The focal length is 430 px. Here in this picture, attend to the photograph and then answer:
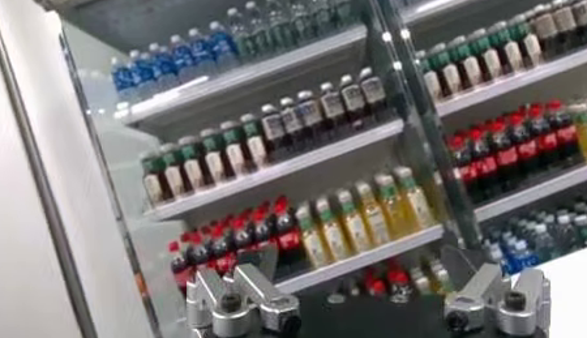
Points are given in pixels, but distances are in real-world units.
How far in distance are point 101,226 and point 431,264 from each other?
60.26 inches

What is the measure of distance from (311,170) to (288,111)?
349 mm

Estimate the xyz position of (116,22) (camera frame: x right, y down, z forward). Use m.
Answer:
(-0.620, -0.516, 1.553)

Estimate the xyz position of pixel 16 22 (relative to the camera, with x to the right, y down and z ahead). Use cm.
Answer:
(-132.6, -70.4, 215.3)

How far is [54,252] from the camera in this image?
211.1 centimetres

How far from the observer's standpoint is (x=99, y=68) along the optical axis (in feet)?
4.96

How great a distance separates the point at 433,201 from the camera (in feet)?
4.33

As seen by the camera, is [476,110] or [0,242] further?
[0,242]

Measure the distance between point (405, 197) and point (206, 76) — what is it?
78.0cm

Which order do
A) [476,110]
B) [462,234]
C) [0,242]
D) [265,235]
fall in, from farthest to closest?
[0,242] > [476,110] > [265,235] > [462,234]

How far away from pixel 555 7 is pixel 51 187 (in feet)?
7.35

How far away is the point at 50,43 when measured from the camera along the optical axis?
214.4cm

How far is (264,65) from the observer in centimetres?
142.3

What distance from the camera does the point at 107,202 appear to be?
2.12 meters

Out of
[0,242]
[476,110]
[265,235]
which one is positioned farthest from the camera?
[0,242]

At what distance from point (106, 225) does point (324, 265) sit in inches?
48.48

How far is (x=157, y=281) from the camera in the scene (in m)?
1.39

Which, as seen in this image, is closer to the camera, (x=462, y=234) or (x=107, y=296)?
(x=462, y=234)

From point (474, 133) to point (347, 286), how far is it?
2.288 ft

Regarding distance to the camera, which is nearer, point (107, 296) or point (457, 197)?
point (457, 197)

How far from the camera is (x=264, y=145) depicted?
1.43 m

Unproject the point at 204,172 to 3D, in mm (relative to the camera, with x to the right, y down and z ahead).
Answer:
(-288, 11, 1440)

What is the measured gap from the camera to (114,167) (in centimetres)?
140.2
